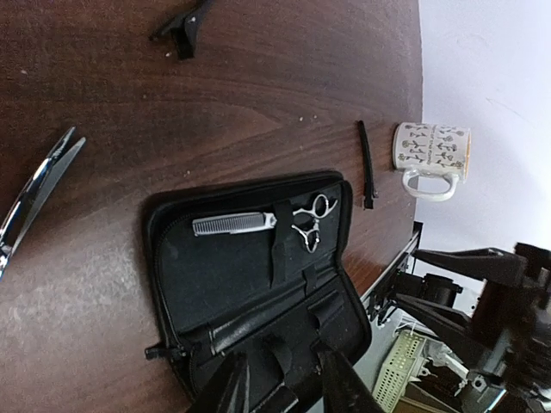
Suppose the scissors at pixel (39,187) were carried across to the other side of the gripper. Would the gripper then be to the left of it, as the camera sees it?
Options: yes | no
yes
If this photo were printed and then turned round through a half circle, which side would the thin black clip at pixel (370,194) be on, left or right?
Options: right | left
left
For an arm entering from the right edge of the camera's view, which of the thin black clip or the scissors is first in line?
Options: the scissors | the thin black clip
the thin black clip
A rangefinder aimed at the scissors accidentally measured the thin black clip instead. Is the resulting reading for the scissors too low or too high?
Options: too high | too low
too high
